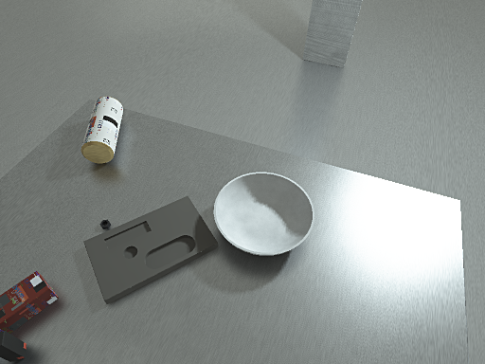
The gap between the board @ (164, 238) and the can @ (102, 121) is 140 millimeters.
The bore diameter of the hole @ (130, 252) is 20 millimeters.
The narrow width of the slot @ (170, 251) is 32 millimeters.
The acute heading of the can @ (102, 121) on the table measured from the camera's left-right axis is 85°.
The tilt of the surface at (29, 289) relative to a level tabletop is 0°.
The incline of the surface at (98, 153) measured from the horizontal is 90°.
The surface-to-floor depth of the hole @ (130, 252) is 6 millimeters.
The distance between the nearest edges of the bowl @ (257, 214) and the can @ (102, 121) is 211 millimeters.
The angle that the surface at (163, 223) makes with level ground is 0°.
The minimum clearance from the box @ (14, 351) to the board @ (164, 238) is 97 millimeters.
